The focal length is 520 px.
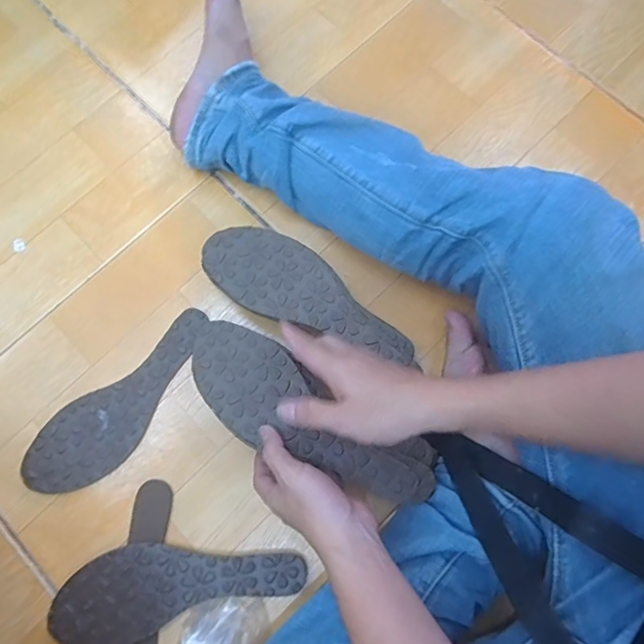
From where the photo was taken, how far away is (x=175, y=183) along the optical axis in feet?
1.921

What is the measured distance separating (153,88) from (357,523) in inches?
21.60

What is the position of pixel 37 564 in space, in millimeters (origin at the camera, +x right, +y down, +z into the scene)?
(-277, 235, 498)

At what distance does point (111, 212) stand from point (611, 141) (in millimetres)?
583

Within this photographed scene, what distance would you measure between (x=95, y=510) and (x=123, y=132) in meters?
0.423

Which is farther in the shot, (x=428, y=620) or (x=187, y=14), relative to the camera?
(x=187, y=14)

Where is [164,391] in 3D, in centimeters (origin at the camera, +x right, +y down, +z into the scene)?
(-16.5, 7.2, 53.4)

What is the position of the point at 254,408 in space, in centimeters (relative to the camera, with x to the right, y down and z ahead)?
(-6.2, 7.8, 46.9)

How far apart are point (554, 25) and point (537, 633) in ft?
2.161

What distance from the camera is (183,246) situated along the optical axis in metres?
0.569

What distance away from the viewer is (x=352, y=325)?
19.70 inches

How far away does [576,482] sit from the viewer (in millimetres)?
408

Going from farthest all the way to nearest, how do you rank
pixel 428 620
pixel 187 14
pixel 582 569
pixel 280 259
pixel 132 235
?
1. pixel 187 14
2. pixel 132 235
3. pixel 280 259
4. pixel 582 569
5. pixel 428 620

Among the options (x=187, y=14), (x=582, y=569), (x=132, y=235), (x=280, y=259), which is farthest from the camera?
(x=187, y=14)

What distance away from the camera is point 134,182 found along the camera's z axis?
590 mm

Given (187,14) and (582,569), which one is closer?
(582,569)

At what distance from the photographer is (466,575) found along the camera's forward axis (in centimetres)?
44.2

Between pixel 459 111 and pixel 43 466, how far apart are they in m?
0.601

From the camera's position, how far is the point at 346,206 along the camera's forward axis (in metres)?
0.506

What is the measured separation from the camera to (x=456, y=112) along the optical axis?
0.612m

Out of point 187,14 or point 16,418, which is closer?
point 16,418

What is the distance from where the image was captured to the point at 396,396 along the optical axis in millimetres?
382

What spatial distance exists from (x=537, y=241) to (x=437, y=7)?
0.409m
